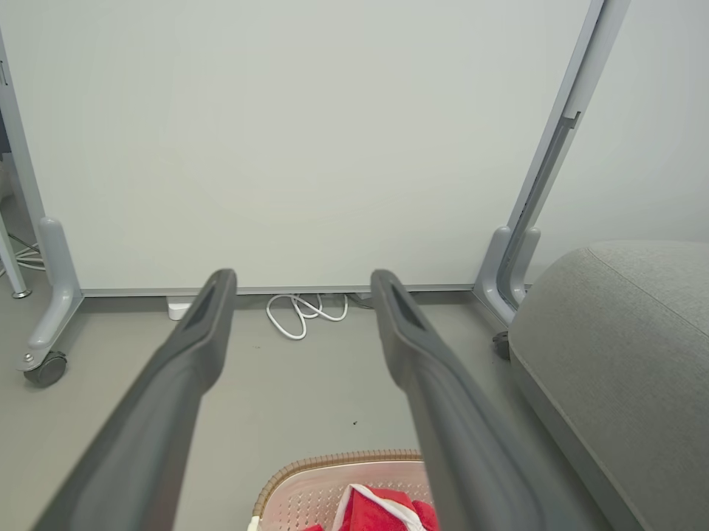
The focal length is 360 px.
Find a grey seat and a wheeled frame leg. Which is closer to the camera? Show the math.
Grey seat: at (650, 330), depth ≈ 42.3 cm
Wheeled frame leg: at (42, 363), depth ≈ 60.9 cm
Depths: 42.3 < 60.9
Closer: grey seat
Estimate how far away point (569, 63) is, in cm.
65.0
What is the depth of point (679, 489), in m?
0.360
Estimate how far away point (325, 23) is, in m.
0.564
